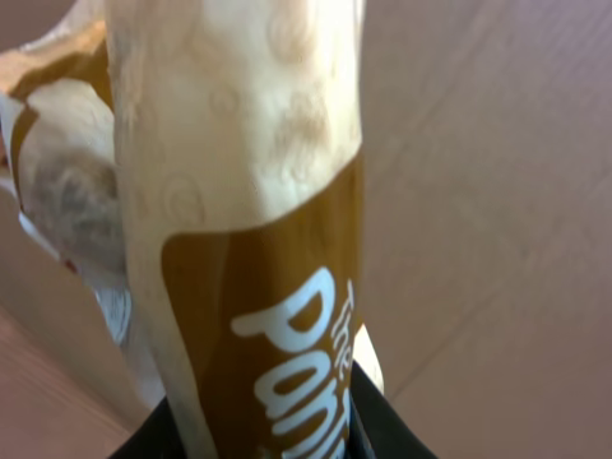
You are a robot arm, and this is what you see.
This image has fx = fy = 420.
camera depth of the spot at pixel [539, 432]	0.367 m
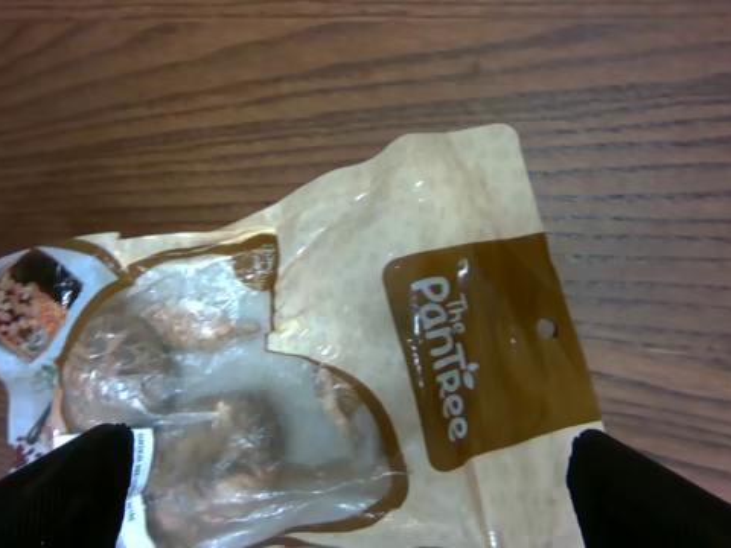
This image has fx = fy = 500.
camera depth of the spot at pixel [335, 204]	0.182 m
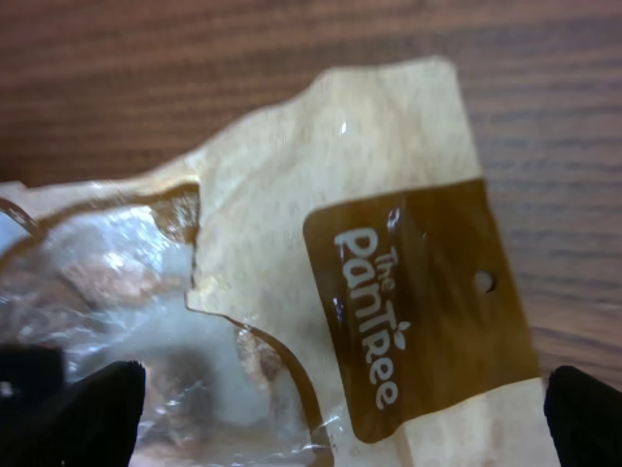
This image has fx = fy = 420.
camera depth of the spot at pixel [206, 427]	0.138 m
